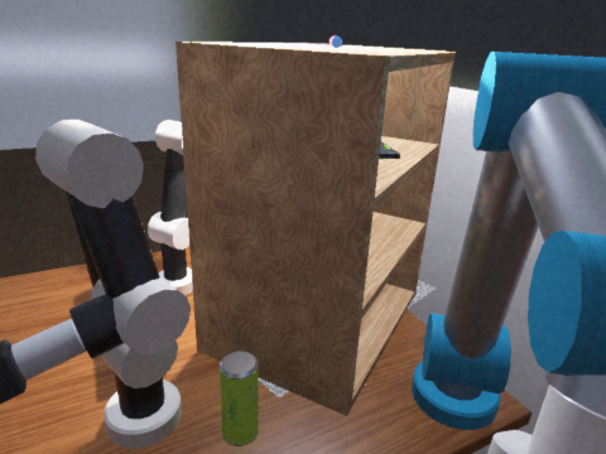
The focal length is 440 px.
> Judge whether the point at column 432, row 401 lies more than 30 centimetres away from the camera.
yes
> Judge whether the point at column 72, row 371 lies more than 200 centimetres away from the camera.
no
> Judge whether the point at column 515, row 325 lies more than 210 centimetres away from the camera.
no
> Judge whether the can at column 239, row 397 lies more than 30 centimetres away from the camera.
yes
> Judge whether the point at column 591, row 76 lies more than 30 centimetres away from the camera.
yes
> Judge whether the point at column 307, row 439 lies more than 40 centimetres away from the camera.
yes
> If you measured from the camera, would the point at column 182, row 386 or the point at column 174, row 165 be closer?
the point at column 182, row 386
